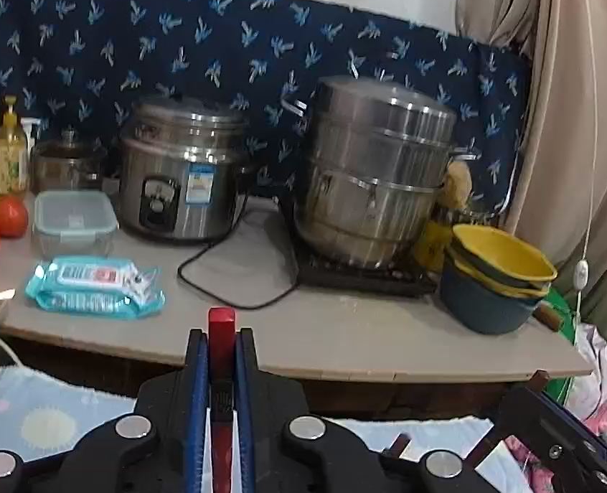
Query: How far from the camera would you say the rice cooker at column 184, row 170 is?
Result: 75.9 centimetres
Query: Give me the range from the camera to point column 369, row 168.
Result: 73.3 centimetres
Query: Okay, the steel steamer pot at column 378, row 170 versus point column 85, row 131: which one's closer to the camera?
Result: the steel steamer pot at column 378, row 170
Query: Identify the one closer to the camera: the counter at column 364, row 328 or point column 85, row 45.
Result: the counter at column 364, row 328
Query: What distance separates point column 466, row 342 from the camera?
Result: 76.0 centimetres
